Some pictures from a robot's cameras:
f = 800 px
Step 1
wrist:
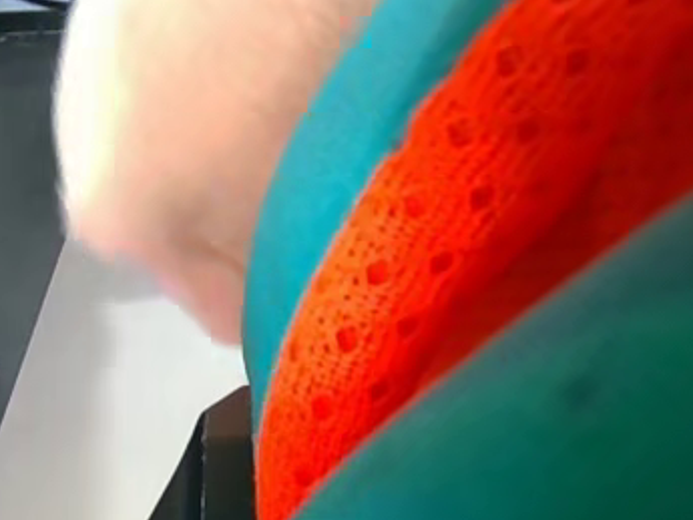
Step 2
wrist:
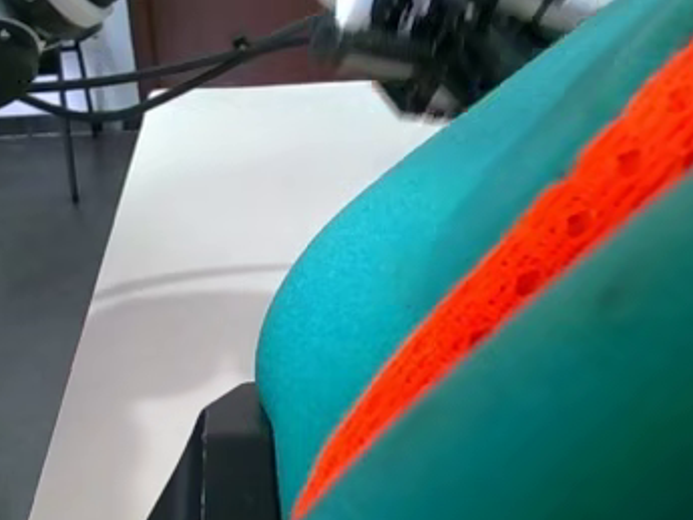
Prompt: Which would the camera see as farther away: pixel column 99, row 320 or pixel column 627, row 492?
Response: Probably pixel column 99, row 320.

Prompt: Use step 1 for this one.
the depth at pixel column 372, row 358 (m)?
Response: Looks like 0.069 meters.

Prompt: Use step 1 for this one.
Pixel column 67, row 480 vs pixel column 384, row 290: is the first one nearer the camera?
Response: No.

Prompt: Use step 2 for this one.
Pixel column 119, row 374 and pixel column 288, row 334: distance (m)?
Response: Close to 0.319 meters.

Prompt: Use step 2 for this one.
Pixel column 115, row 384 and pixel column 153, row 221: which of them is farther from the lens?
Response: Pixel column 153, row 221, by depth.

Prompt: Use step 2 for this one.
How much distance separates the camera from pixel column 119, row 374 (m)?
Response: About 0.377 meters from the camera.

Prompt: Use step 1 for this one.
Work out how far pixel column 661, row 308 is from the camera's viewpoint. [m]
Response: 0.065 meters from the camera.

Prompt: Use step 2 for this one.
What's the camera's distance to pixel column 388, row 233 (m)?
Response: I'd say 0.078 meters.

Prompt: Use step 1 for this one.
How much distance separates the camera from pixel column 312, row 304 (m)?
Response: Around 0.067 meters.

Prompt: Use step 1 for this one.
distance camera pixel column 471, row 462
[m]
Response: Depth: 0.064 meters.

